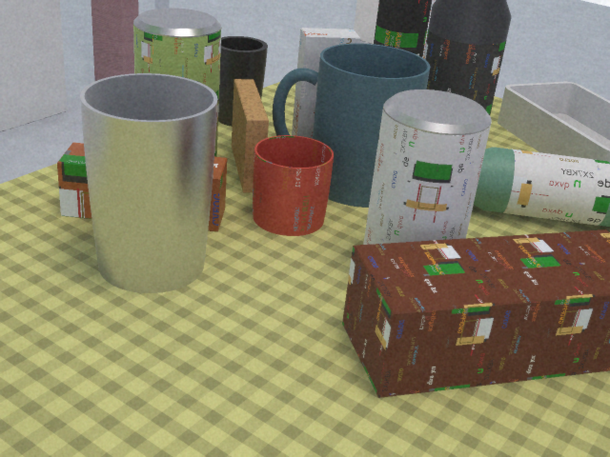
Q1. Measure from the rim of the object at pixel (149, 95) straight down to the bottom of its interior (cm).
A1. 11

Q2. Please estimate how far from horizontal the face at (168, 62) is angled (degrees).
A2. 90

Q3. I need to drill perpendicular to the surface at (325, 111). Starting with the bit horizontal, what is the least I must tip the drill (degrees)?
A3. 0

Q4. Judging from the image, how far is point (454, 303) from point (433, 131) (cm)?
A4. 10

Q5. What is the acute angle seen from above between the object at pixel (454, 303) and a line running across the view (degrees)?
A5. 15

